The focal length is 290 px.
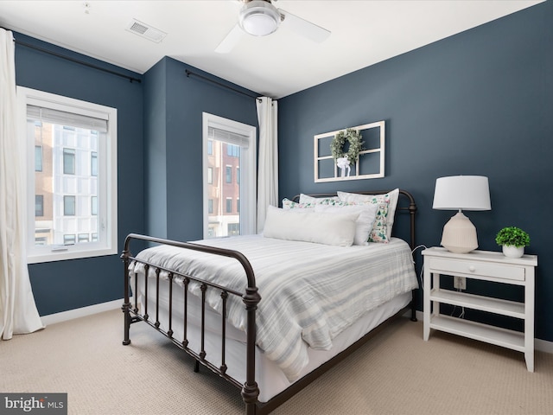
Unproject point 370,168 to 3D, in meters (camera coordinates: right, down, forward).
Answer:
(1.03, -0.43, 3.15)

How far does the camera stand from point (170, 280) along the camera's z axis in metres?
1.80

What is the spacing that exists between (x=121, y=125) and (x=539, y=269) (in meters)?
4.09

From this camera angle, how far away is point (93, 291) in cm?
294

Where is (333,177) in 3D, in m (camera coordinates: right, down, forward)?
(0.69, -0.36, 3.44)

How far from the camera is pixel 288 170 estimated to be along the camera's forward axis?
3.98m

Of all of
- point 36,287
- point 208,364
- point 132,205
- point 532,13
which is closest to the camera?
point 208,364

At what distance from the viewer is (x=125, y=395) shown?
1.61 m

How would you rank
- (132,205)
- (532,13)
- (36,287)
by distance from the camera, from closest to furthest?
(532,13)
(36,287)
(132,205)

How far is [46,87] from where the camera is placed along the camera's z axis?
2639 millimetres

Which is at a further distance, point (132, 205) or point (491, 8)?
point (132, 205)

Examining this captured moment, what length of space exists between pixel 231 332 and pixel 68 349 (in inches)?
62.6

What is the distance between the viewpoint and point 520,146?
2.26 metres

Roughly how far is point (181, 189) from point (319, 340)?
2253 mm

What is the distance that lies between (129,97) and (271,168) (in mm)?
1892

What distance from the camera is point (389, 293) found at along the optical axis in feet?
7.09

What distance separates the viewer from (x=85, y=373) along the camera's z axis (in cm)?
183

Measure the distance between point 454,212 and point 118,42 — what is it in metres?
3.47

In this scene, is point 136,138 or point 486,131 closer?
point 486,131

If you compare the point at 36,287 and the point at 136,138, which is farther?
the point at 136,138

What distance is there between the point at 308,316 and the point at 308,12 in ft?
7.38

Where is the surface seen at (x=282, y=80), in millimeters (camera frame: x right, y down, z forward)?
(80, -1567, 3537)

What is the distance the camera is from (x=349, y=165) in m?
3.27
